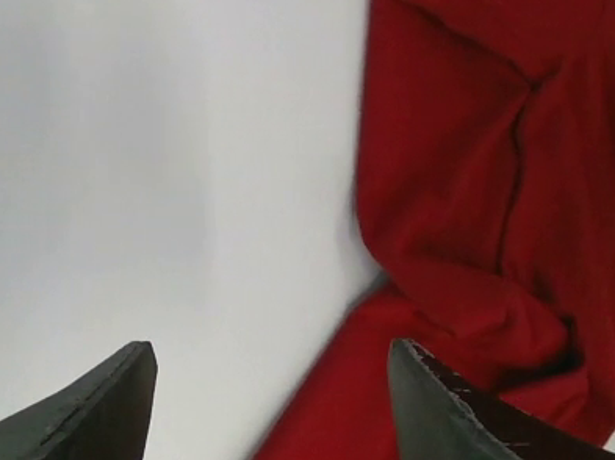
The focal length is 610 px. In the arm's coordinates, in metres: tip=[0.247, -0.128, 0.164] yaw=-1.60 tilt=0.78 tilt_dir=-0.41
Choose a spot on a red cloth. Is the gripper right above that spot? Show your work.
Red cloth: pixel (537, 28)
Going straight down, the gripper lands at: (160, 263)
Gap right in the image: about 0.201 m
Gap up in the image: about 0.115 m
Image right, in the arm's axes = (cos(yaw), sin(yaw)) = (cos(-1.60), sin(-1.60)) = (-0.029, -1.000)
Image up, in the arm's axes = (-sin(yaw), cos(yaw)) = (1.000, -0.029)
Move = gap right * image right + gap up * image up = 0.201 * (-0.029, -1.000) + 0.115 * (1.000, -0.029) = (0.109, -0.204) m
New position = tip + move = (0.247, -0.128) + (0.109, -0.204) = (0.356, -0.332) m
Length of the move = sqrt(0.109^2 + (-0.204)^2) = 0.231 m
Lined up (within 0.02 m)? 0.231 >= 0.02, so no
